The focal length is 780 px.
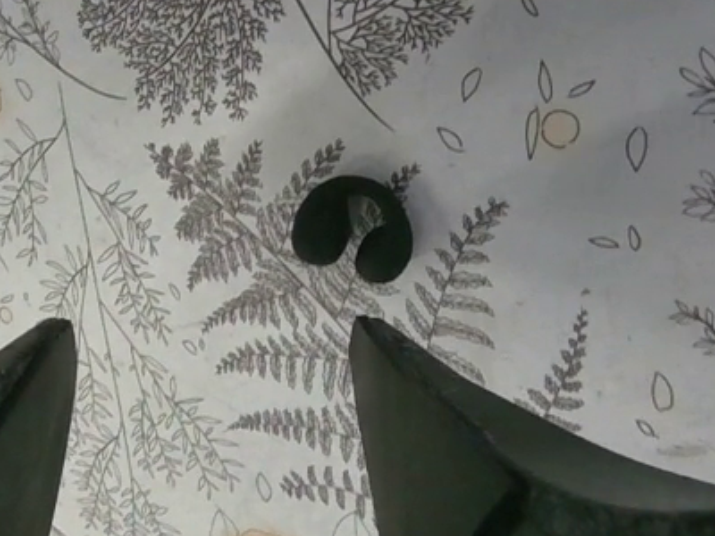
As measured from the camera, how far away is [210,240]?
0.200m

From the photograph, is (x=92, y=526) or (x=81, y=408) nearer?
(x=81, y=408)

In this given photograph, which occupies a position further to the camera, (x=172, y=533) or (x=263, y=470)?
(x=172, y=533)

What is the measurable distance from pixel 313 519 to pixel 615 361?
0.314 feet

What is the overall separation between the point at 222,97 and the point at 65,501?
0.163m

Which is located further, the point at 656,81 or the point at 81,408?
the point at 81,408

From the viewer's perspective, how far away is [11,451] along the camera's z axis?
0.320 feet

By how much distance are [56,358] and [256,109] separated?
8.3cm

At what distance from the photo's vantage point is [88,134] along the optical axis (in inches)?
7.94

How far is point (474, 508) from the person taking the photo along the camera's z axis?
8.3 cm

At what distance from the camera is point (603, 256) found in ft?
0.546

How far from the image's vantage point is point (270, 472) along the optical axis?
221 millimetres

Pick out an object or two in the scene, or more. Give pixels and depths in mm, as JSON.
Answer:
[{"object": "black earbud", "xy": [353, 227], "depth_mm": 182}]

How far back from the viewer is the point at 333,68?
0.561ft

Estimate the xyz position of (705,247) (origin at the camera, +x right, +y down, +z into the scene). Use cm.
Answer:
(6.4, -0.4, 15.9)

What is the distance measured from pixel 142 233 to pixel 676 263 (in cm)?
12.8

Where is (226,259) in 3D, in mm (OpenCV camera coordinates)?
(-35, -2, 200)

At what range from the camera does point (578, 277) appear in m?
0.170
